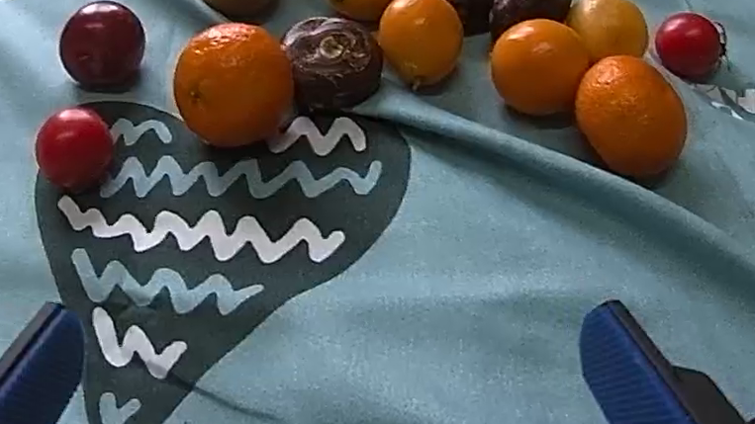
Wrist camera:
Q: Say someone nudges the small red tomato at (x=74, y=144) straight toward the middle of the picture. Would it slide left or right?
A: Right
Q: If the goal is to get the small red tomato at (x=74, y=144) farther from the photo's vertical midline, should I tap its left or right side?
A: Right
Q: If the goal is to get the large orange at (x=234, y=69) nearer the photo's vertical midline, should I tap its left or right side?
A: Left
